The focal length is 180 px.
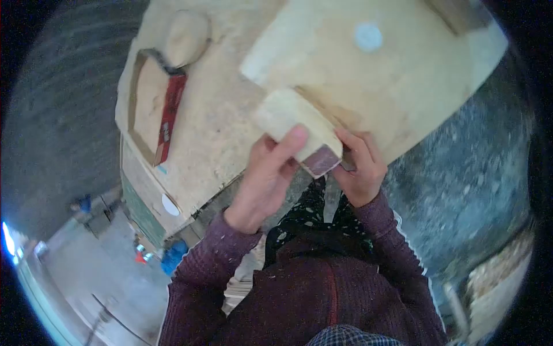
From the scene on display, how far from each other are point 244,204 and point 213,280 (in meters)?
0.15

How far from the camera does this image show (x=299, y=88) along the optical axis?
24.7 centimetres

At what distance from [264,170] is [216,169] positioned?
0.994 feet

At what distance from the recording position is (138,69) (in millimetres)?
375

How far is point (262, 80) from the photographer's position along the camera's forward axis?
0.26 m

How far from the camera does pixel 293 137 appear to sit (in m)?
0.18

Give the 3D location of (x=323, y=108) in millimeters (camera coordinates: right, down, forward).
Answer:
(80, -102, 252)

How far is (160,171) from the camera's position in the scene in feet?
2.04

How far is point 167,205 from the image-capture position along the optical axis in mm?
713

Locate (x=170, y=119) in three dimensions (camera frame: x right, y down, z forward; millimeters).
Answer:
(-282, -154, 424)

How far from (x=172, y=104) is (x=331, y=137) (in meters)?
0.39

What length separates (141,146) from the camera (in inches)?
21.60

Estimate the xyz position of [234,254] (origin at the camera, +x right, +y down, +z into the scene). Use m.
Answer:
(-0.049, 0.108, 0.219)

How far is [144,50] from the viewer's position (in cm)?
32.4

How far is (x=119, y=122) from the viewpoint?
0.58m

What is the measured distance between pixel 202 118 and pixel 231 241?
315 millimetres
